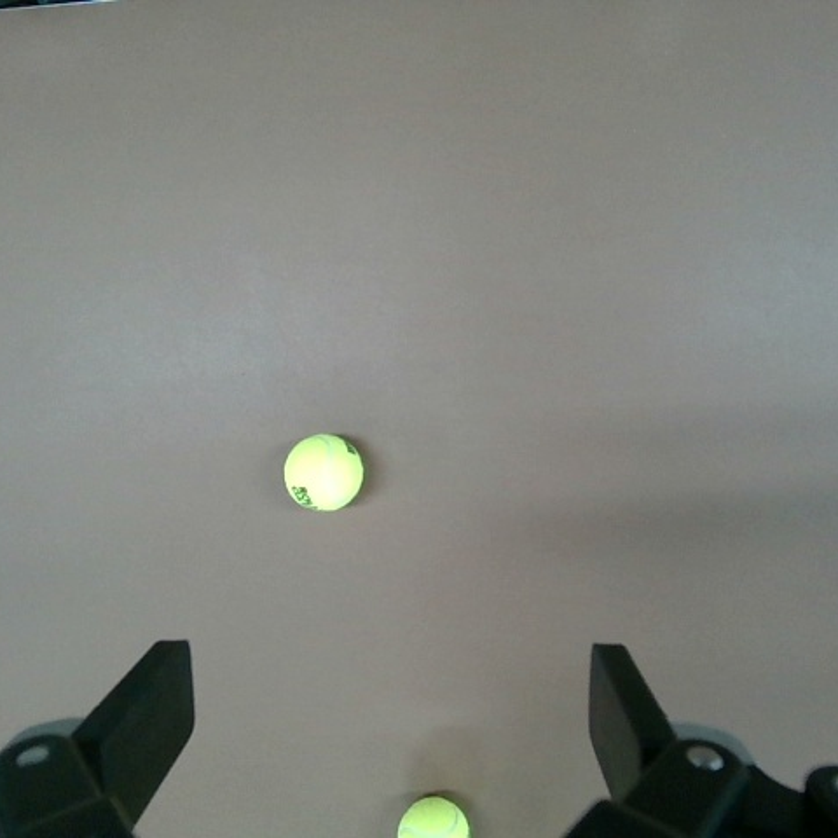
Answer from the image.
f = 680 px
How distant is the tennis ball at pixel (x=325, y=470) from the gripper fingertips, in cm? Tell me briefly.
About 42.1 centimetres.

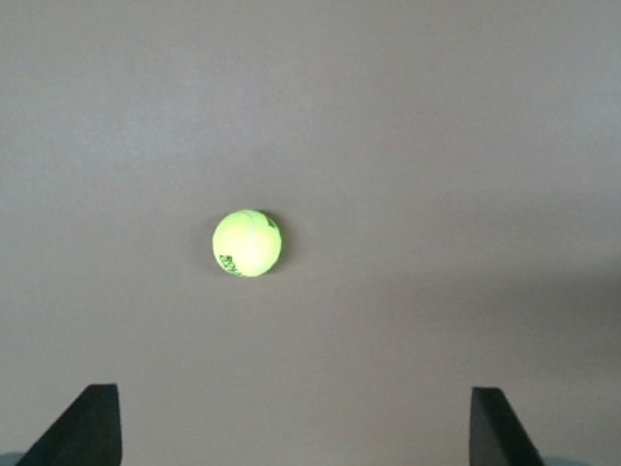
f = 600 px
How distant is the tennis ball at pixel (x=246, y=242) from the gripper fingertips, in cm? Tell me briefly.
About 42.5 centimetres.

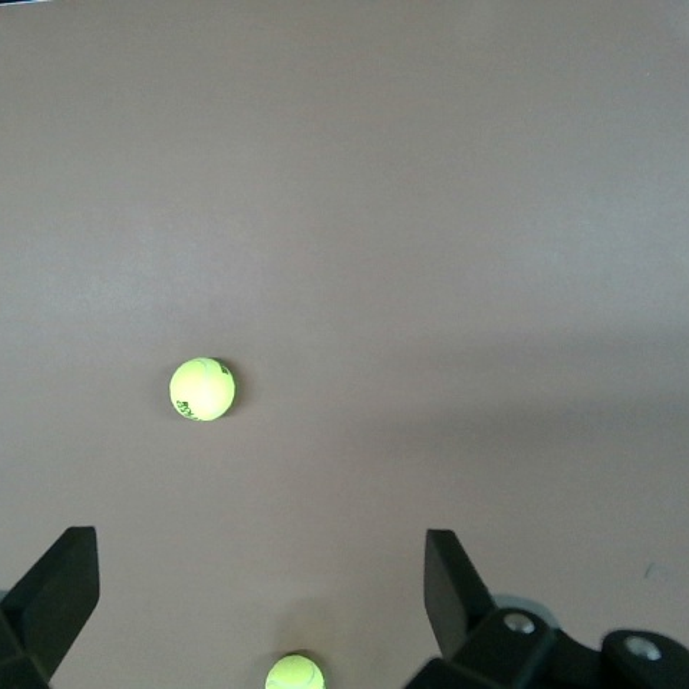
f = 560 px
How distant is the tennis ball at pixel (x=203, y=381) from the gripper fingertips, in cm? Tell me briefly.
About 42.4 centimetres.

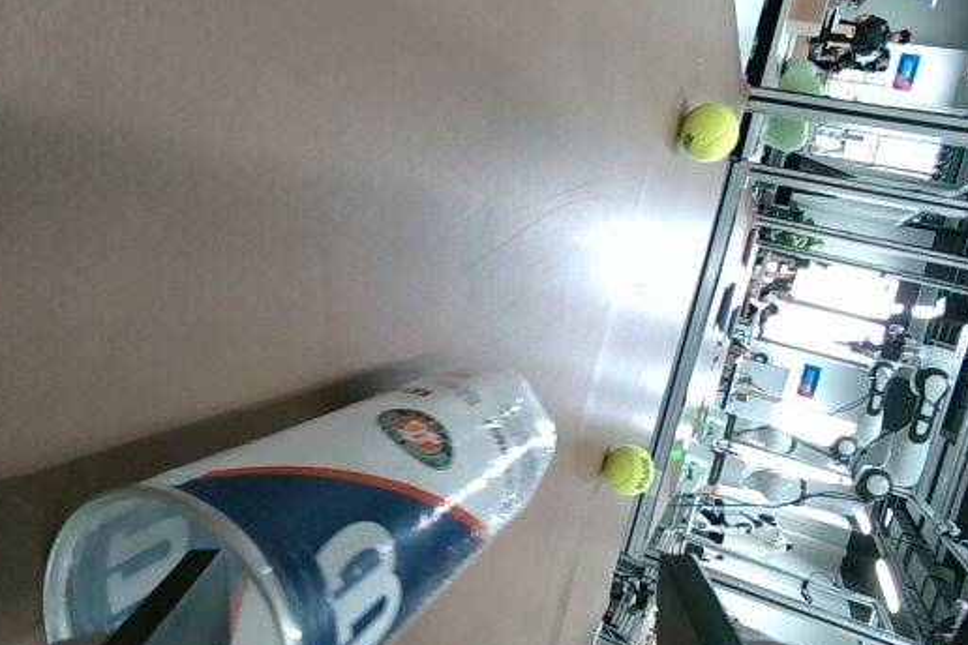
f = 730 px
How distant is the can from the gripper fingertips, in cm? Tell me briefly.
About 4.2 centimetres.

